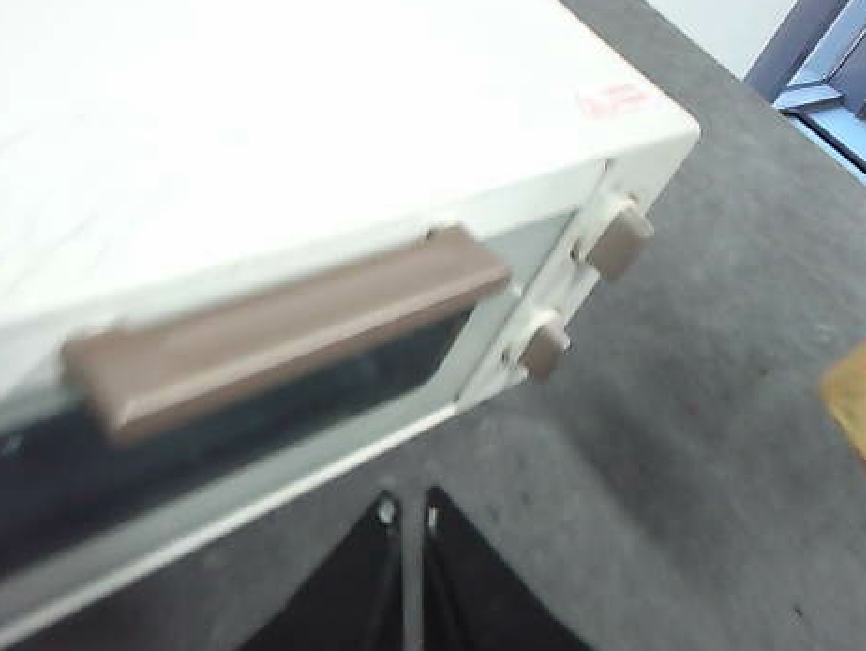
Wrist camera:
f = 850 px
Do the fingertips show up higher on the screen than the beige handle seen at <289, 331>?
No.
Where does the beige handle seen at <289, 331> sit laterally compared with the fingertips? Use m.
Left: 0.032 m.
